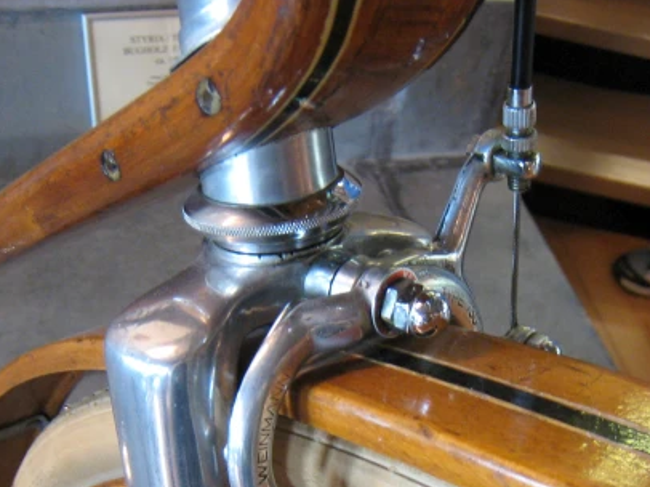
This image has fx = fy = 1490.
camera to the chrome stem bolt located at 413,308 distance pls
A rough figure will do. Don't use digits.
forty-one centimetres
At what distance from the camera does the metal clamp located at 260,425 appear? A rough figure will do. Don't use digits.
forty centimetres
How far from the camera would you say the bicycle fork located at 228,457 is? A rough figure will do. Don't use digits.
forty centimetres
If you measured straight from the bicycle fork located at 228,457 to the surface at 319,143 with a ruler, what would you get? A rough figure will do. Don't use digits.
nine centimetres
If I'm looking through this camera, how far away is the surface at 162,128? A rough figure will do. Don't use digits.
forty centimetres
